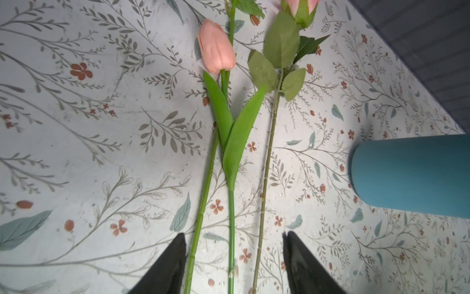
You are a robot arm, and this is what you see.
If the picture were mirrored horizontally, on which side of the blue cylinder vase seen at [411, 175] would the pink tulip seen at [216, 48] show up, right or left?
right

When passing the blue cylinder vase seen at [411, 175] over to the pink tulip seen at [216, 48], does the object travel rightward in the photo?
no

